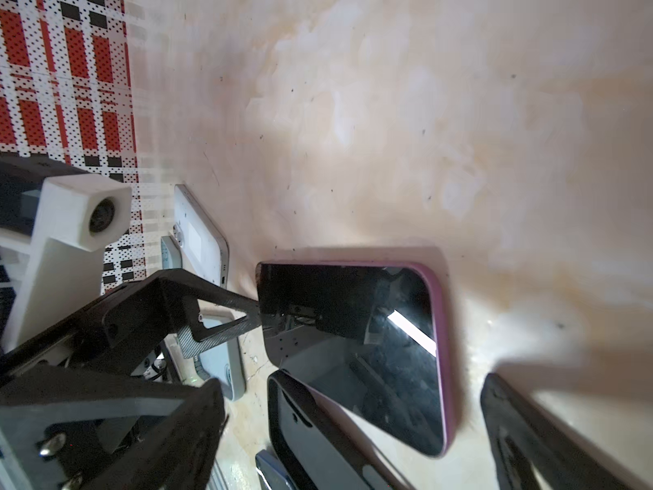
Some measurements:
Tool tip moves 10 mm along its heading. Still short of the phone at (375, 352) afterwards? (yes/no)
Yes

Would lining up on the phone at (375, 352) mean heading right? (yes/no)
Yes

